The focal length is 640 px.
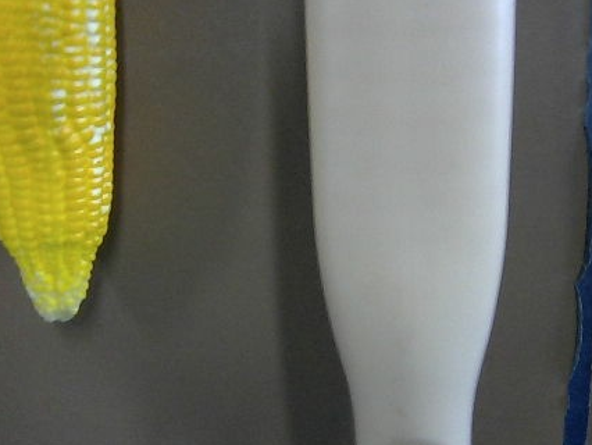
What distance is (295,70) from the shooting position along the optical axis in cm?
23.8

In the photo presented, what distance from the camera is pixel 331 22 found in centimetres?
13.8

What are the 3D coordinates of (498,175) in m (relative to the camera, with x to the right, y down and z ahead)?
(0.045, -0.010, 0.141)

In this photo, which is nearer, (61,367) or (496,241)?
(496,241)

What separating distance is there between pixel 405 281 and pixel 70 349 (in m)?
0.19

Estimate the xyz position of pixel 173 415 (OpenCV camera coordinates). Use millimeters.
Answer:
(-53, 83, 288)

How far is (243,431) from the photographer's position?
28.7 centimetres

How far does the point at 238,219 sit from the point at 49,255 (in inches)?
2.71

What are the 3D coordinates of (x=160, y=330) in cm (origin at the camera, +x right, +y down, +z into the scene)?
(-5.6, 4.5, 27.6)

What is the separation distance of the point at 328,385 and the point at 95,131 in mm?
140

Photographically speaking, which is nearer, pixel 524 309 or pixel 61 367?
pixel 524 309

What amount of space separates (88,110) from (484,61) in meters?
0.14

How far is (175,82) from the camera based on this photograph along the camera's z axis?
9.59 inches

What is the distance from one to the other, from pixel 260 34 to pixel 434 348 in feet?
0.46

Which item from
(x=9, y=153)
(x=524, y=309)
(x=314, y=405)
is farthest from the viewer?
(x=314, y=405)

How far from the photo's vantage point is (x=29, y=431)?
29.6 cm

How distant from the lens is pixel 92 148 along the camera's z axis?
0.23 metres

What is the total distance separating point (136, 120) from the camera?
24.9cm

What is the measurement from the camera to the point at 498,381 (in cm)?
27.0

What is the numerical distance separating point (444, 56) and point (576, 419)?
20.6cm

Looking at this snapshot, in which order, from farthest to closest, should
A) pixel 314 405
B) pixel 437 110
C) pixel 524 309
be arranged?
pixel 314 405
pixel 524 309
pixel 437 110

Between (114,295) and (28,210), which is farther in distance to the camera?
(114,295)

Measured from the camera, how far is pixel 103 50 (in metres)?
0.22
